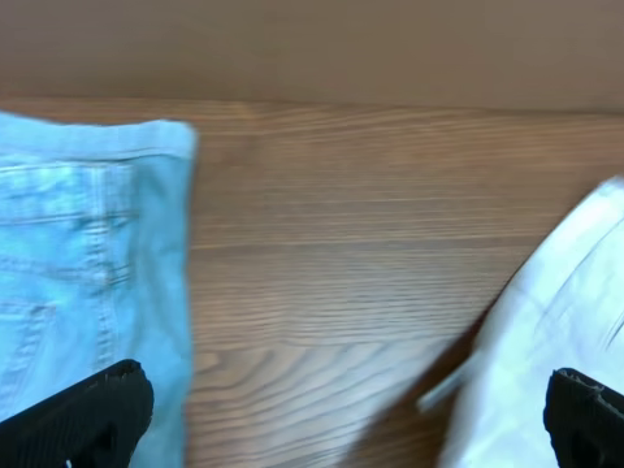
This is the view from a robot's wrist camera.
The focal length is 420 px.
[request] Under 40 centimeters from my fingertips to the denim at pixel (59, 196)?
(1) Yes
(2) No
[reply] 1
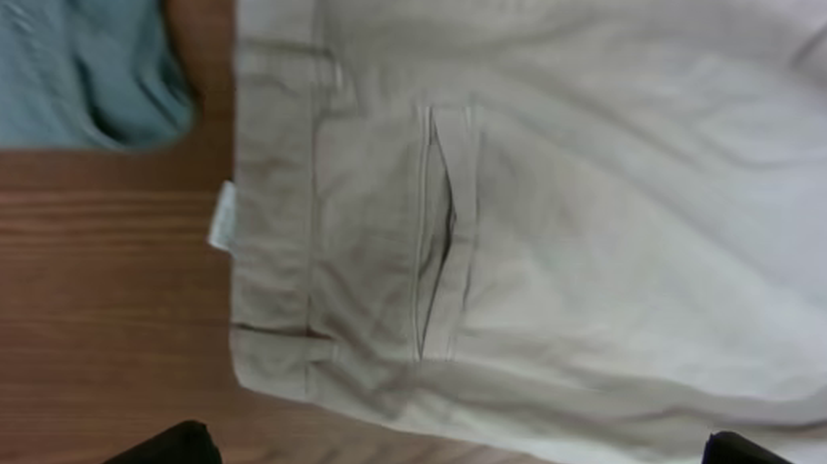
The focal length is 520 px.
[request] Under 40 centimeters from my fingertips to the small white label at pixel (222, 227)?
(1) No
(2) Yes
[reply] 2
